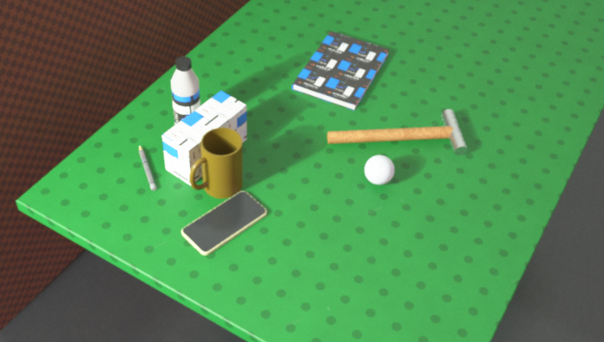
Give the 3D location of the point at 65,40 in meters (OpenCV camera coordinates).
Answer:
(-0.538, -0.297, 1.720)

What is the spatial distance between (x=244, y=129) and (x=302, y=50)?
32.8 centimetres

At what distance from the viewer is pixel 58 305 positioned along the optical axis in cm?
203.5

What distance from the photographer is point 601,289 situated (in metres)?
2.168

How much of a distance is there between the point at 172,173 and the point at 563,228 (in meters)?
1.368

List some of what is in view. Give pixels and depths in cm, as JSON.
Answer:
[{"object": "mug", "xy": [219, 168], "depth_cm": 136.1}, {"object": "bottle", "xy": [184, 89], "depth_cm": 145.1}, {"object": "book", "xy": [341, 70], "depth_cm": 167.4}, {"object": "ball", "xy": [380, 169], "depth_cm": 142.8}]

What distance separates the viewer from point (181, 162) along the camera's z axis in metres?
1.410

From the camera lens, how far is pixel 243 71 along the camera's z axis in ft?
5.501

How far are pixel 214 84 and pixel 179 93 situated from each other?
0.192 meters

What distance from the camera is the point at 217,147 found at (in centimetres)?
142.1

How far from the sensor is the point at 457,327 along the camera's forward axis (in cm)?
126.0

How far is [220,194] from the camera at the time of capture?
4.641 ft

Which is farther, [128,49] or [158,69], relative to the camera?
[158,69]

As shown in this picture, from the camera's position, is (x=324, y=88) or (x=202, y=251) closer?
(x=202, y=251)

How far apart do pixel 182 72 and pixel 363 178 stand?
404 mm

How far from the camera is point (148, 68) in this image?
2065 millimetres

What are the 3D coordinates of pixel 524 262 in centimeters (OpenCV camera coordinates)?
(40.0, 16.4, 136.0)

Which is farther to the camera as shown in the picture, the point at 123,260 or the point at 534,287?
the point at 534,287
